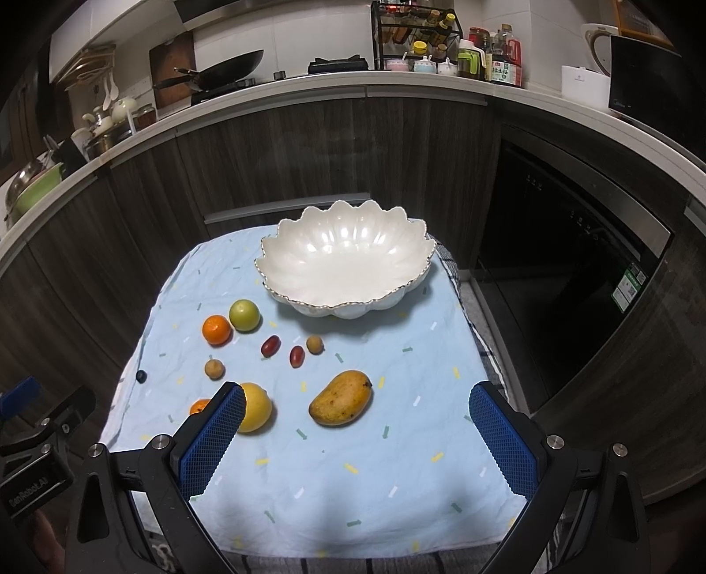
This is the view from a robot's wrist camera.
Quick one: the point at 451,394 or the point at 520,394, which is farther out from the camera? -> The point at 520,394
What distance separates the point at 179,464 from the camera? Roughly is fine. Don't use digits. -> Six centimetres
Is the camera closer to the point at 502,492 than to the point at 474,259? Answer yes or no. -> Yes
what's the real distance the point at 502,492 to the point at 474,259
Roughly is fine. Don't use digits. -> Ninety-two centimetres
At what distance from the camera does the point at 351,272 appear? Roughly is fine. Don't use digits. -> Forty-six centimetres
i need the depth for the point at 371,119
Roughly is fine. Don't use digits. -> Sixty-two centimetres
